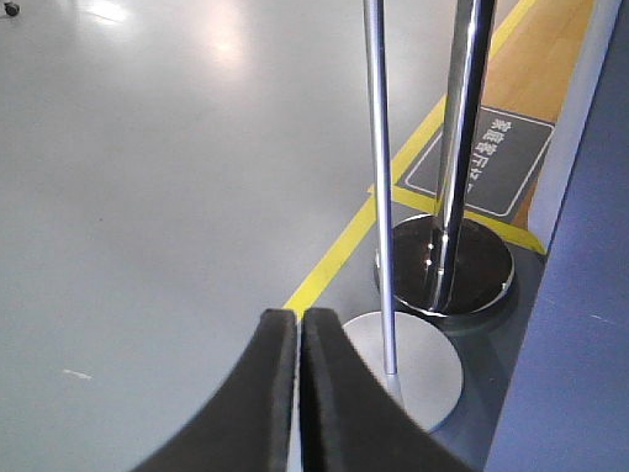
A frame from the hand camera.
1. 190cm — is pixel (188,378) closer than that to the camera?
Yes.
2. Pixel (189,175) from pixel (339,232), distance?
497mm
